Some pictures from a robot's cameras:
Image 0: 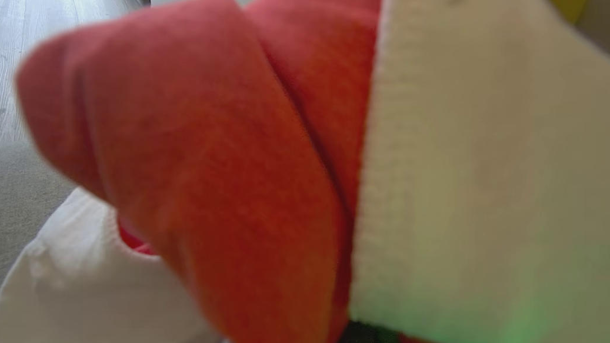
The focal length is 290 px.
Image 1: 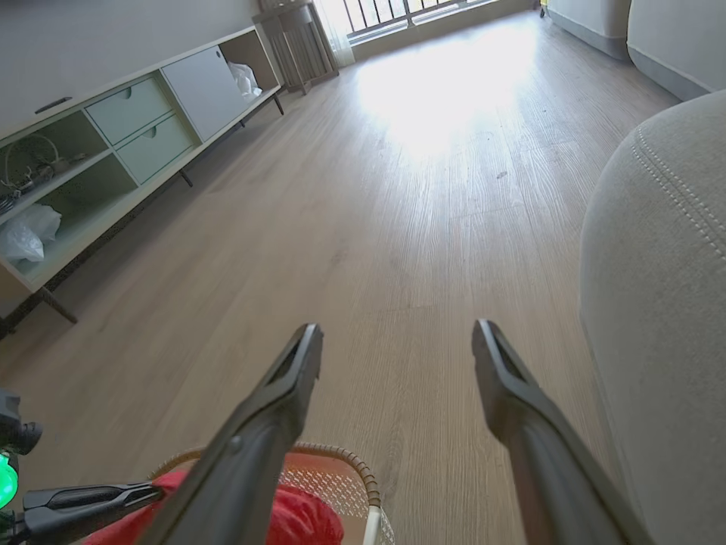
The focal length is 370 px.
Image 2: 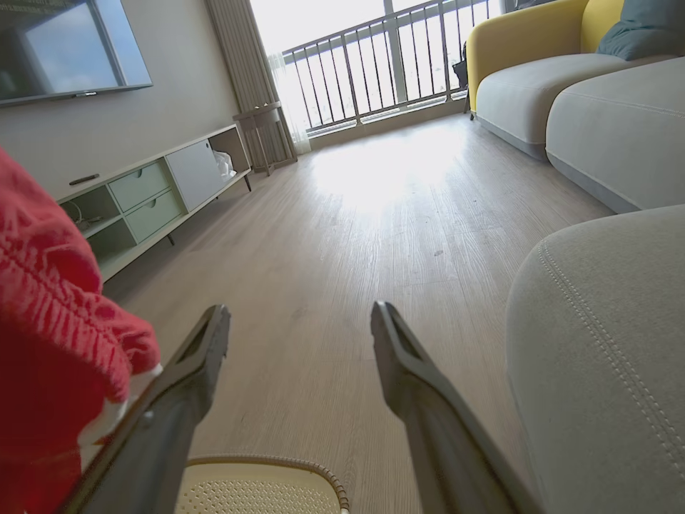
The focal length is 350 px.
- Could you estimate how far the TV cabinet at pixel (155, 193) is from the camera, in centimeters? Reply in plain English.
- About 163.7 centimeters from the camera.
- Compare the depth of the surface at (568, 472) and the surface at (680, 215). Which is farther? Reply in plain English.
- The surface at (680, 215), it's more distant.
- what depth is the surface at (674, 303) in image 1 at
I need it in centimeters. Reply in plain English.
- It's about 21.7 centimeters away.
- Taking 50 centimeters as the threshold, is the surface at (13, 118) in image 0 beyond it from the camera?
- Yes.
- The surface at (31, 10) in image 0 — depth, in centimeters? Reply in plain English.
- Approximately 112.5 centimeters.
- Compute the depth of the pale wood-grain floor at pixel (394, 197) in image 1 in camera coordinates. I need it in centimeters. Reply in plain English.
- That's 109.5 centimeters.
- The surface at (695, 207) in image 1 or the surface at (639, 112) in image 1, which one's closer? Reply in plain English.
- The surface at (695, 207) in image 1 sits closer.
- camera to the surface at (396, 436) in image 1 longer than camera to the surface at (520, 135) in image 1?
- No.
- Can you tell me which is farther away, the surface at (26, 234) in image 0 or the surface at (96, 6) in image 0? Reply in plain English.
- I'd go with the surface at (96, 6) in image 0.
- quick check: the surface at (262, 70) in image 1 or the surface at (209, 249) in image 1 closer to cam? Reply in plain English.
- The surface at (209, 249) in image 1, by the look of it.
